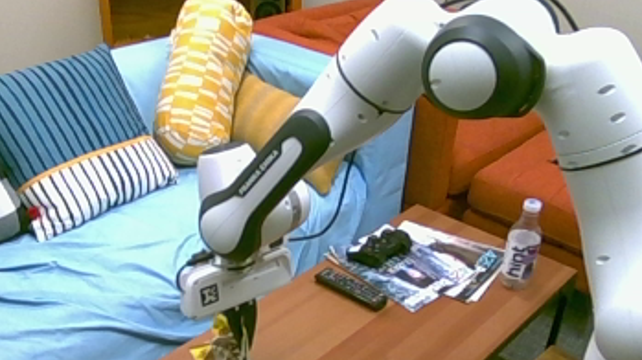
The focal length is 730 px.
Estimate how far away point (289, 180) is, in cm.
91.1
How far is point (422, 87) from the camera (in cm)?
85.7
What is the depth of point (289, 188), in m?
0.923
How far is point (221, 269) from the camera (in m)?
1.137
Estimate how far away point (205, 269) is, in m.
1.126
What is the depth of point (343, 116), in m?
0.872
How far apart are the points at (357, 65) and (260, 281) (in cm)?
43.7
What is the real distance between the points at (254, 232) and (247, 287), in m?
0.224
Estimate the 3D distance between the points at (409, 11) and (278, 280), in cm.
51.9
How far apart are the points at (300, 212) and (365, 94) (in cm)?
23.5
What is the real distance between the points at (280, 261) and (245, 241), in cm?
23.3
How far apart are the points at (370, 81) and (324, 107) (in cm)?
6.2
